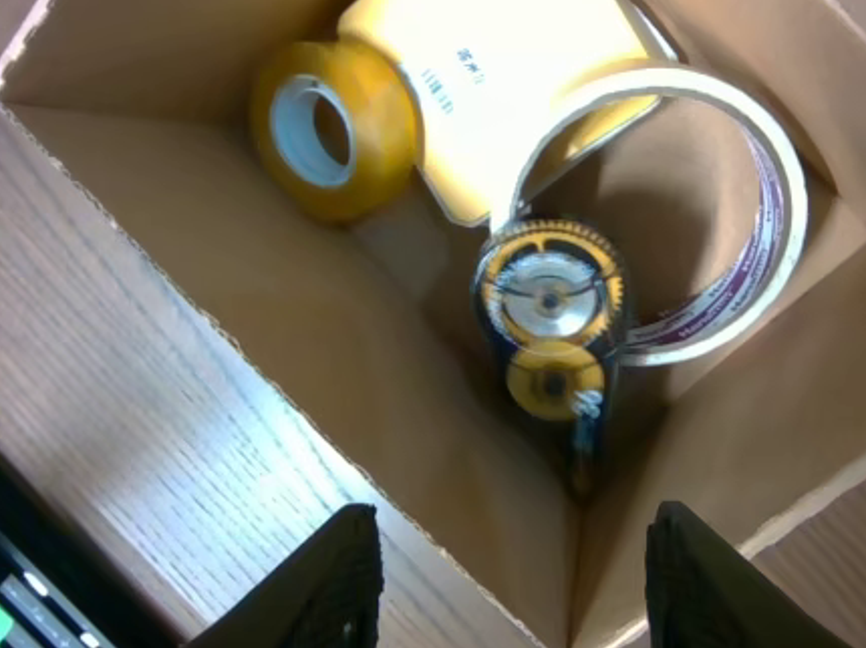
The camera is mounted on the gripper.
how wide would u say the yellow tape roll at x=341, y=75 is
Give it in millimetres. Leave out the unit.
53
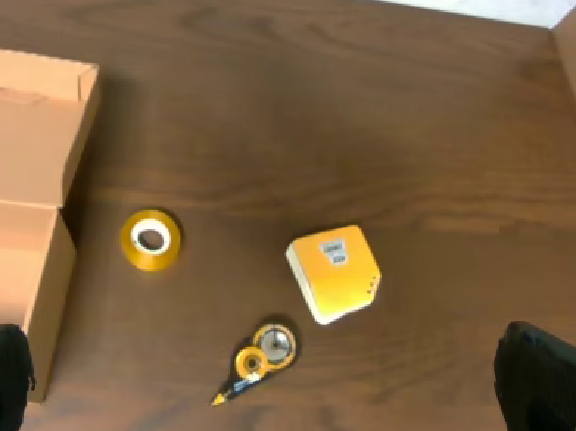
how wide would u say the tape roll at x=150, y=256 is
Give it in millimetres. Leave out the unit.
55
